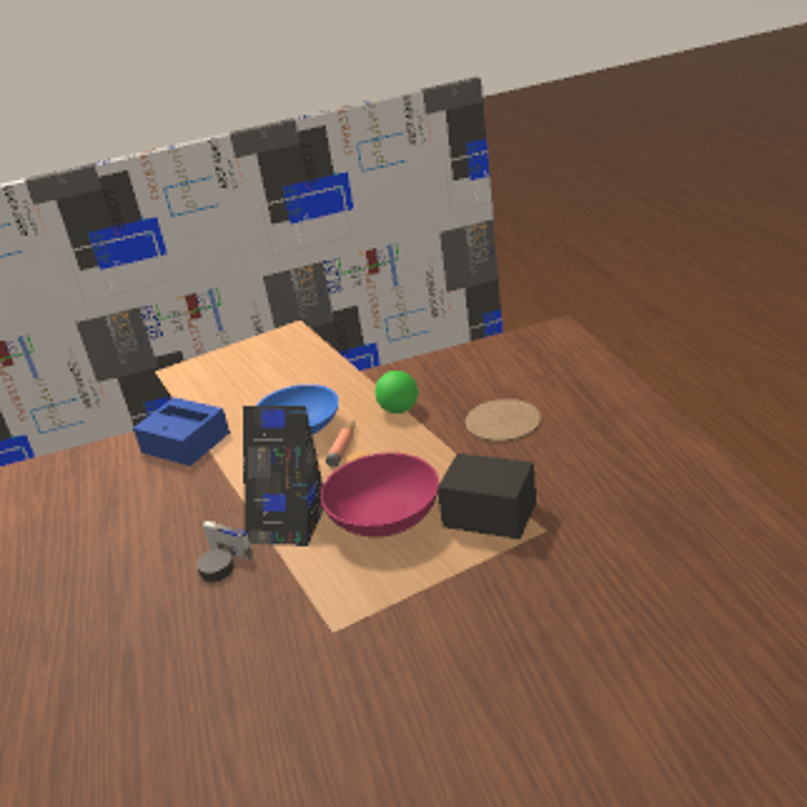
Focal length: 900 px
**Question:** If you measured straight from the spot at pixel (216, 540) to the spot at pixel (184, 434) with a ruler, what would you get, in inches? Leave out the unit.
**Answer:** 8.0

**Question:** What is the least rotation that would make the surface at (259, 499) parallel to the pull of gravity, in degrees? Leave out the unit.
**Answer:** 30

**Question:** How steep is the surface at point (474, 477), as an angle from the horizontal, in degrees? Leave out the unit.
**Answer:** 1

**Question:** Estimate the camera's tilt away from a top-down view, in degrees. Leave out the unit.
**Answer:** 59

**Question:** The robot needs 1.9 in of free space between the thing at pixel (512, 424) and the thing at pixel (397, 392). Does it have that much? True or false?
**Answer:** true

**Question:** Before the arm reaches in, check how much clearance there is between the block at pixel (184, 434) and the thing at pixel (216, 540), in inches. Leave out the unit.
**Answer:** 6.8

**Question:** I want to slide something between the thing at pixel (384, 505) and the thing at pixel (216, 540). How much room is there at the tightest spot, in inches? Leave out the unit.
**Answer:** 3.4

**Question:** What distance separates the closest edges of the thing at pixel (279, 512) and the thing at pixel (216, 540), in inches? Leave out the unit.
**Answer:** 0.5

